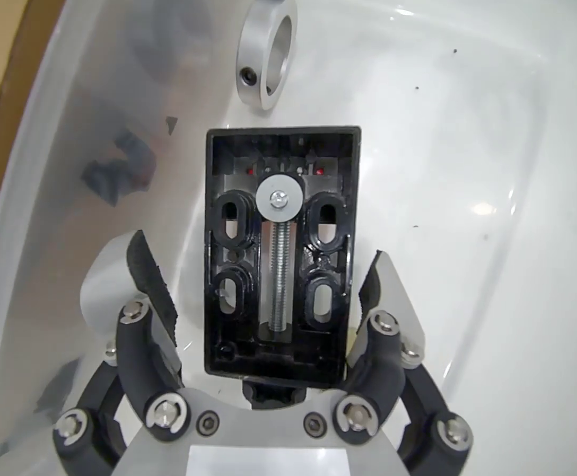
Question: Along the viewing direction, how far away is the surface at (17,301) in mm?
Answer: ~64 millimeters

Question: Give the depth of the black rectangular housing near (279,259) relative to the camera. (Unit: mm)
Answer: ~101 millimeters

Question: What's the camera's distance to the surface at (233,201) in mm?
Answer: ~101 millimeters

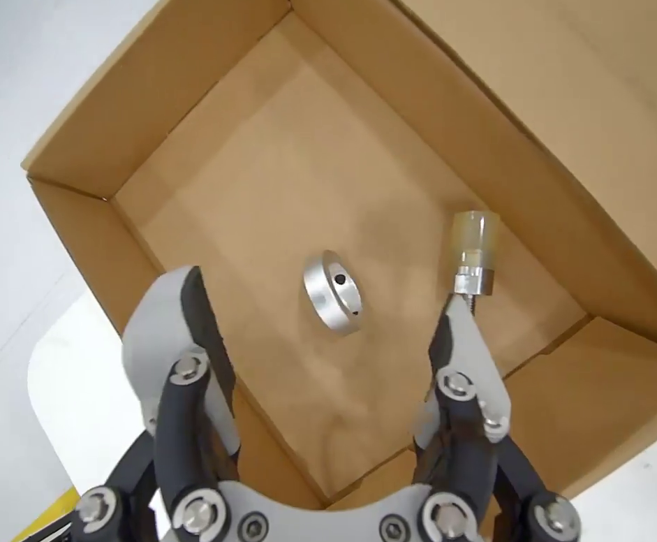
Question: Along the viewing direction, how far away is the surface at (445,125) in mm?
Answer: ~186 millimeters

Question: Give the depth of the surface at (150,244) relative to the camera. (Unit: mm)
Answer: ~250 millimeters

Question: What's the camera's distance to the surface at (192,165) in mm?
Answer: ~251 millimeters

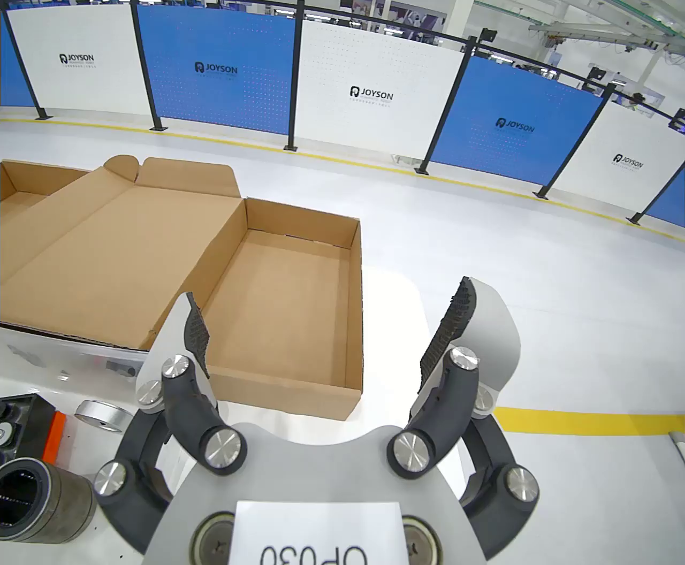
Question: Along the viewing direction, how far away is the surface at (39,358) in mm?
Answer: ~205 millimeters

Question: Give the depth of the surface at (120,251) relative to the camera. (Unit: mm)
Answer: ~325 millimeters

Question: What's the camera's distance to the surface at (96,242) in mm?
Answer: ~333 millimeters

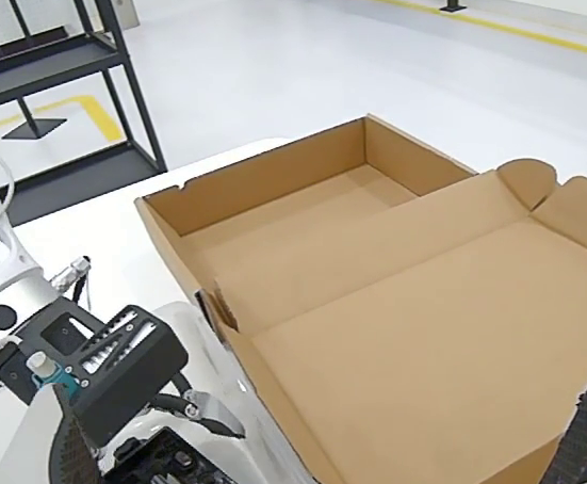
Question: Along the viewing direction, how far away is the surface at (338,214) in mm?
Answer: ~663 millimeters

Question: Give the depth of the surface at (369,121) relative to the camera. (Unit: mm)
Answer: ~716 millimeters

Question: What's the camera's distance to the surface at (238,52) in mm?
Answer: ~3813 millimeters

